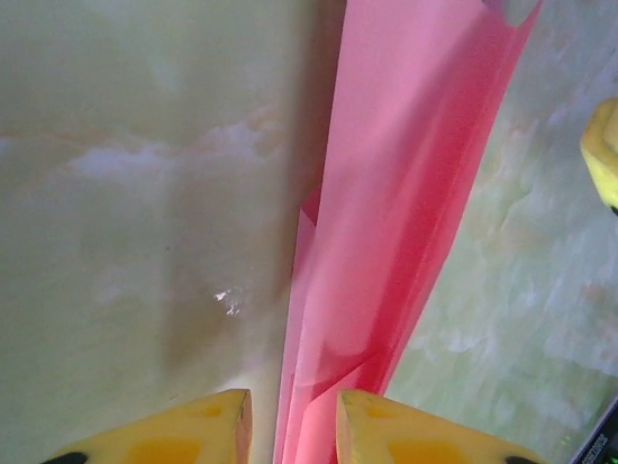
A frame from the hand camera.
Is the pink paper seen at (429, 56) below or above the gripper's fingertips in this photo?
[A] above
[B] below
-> A
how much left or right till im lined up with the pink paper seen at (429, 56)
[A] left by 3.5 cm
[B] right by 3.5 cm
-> B
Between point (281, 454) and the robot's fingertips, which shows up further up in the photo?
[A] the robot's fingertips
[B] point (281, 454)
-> A
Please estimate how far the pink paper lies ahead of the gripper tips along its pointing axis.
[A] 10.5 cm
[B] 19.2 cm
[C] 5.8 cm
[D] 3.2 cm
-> C
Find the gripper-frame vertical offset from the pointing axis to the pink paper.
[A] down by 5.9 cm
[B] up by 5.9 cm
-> B
